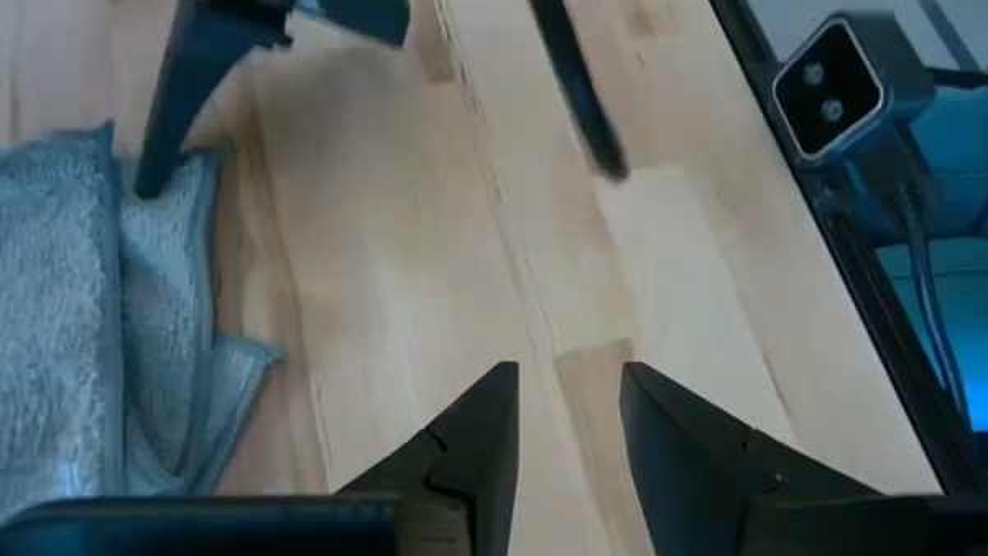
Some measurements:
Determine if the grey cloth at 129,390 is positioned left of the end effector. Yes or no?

yes

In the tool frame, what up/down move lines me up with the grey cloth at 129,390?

1.2 inches down

